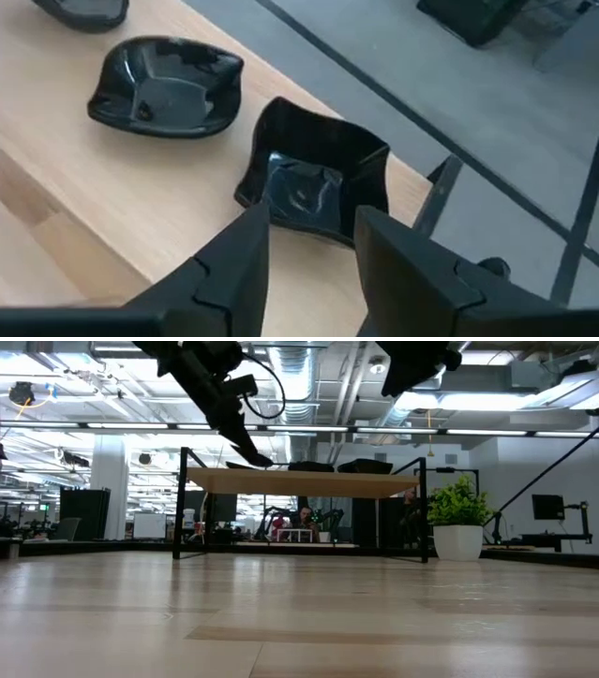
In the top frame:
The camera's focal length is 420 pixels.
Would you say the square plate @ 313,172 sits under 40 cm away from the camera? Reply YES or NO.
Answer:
YES.
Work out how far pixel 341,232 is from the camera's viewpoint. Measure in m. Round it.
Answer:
About 0.24 m.
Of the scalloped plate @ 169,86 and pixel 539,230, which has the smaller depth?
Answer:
The scalloped plate @ 169,86.
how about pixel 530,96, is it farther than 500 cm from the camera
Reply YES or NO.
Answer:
NO.
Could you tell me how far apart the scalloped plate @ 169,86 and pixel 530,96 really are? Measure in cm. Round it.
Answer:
About 260 cm.
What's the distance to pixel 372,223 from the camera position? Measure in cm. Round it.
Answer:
About 9 cm.
